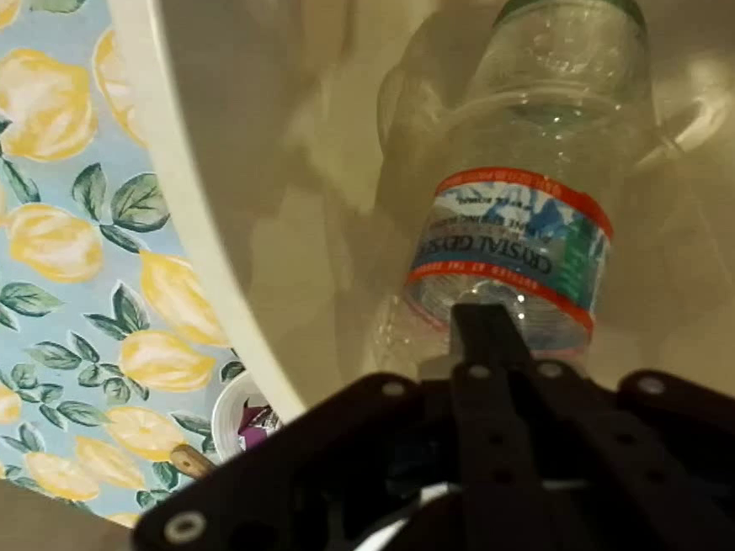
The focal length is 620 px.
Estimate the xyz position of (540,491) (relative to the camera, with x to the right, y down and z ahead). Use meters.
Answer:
(0.024, 0.030, 0.086)

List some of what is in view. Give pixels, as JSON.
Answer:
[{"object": "basket", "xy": [275, 241]}, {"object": "water bottle", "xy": [514, 224]}]

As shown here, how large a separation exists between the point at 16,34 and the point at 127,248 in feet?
0.489

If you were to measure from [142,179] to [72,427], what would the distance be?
0.307 meters

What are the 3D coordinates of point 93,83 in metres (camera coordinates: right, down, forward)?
(-0.166, -0.117, 0.375)

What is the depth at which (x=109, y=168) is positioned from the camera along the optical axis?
40.8cm

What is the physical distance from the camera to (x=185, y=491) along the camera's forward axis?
9.3cm

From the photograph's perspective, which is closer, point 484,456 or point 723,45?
point 484,456

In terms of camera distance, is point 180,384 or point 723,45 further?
point 180,384

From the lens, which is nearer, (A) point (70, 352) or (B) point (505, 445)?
(B) point (505, 445)

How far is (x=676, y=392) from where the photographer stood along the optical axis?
117 millimetres

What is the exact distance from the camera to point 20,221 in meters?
0.451

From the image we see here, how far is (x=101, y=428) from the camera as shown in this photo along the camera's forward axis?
0.581 m

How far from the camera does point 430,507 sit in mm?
92

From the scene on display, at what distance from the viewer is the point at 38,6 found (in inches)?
13.96

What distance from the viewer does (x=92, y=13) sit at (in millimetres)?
350

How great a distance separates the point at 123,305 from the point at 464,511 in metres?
0.444

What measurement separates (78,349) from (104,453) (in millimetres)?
142
